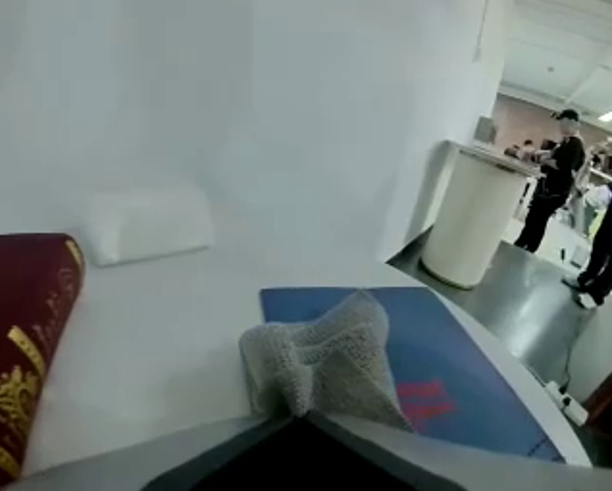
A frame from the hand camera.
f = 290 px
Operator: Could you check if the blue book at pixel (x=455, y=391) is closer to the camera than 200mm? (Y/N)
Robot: Y
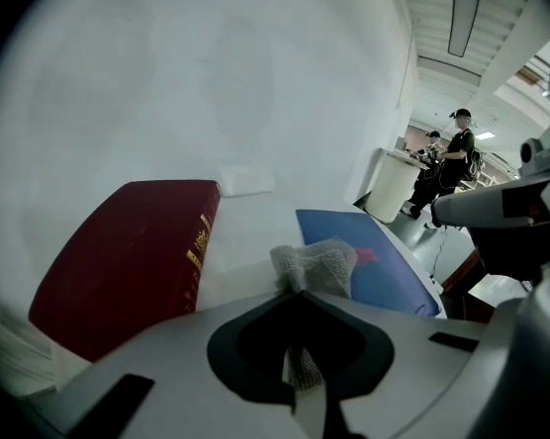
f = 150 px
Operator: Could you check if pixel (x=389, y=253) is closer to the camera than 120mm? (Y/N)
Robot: N
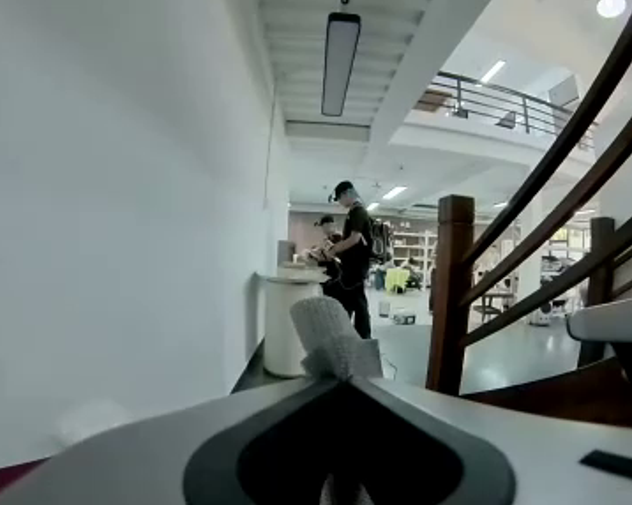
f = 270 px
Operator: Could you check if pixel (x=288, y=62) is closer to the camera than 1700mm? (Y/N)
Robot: N
